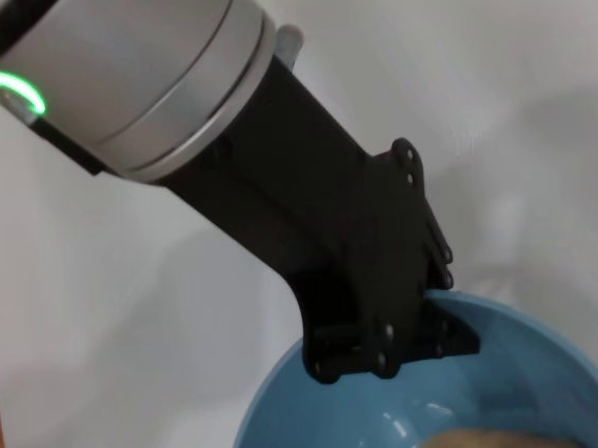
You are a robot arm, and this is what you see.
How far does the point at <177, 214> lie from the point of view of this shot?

It's roughly 17.9 in from the lens.

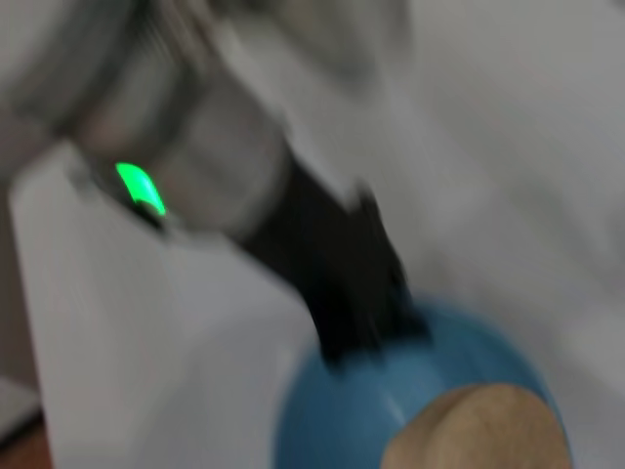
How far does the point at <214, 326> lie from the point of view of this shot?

It's roughly 18.9 in from the lens.

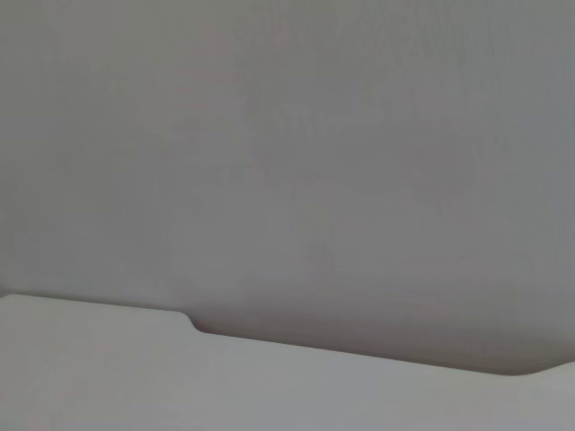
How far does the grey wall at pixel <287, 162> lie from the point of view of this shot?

It's roughly 14.8 in from the lens.

